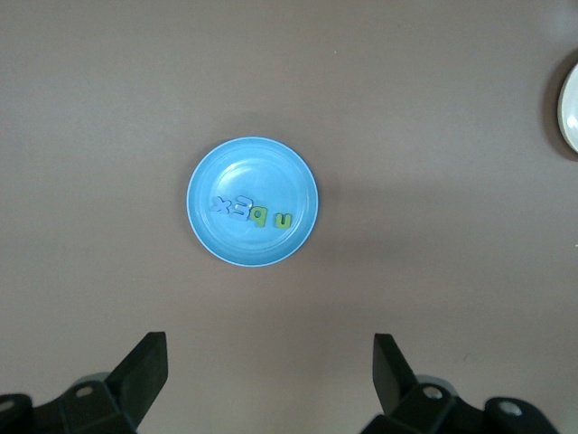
### quick q: point <302, 210> farther from cam than point <382, 369>? Answer yes or no.
yes

### quick q: point <376, 211> farther from cam than point <225, 17>? Answer yes or no.
yes

### What's the distance to point <389, 209> from the camera position? In cm, please.
59

### Please report the distance between the lens and point <309, 40>. In cm, please.
53

### I want to know how far point <121, 215> is from the camera. In cm, please.
53

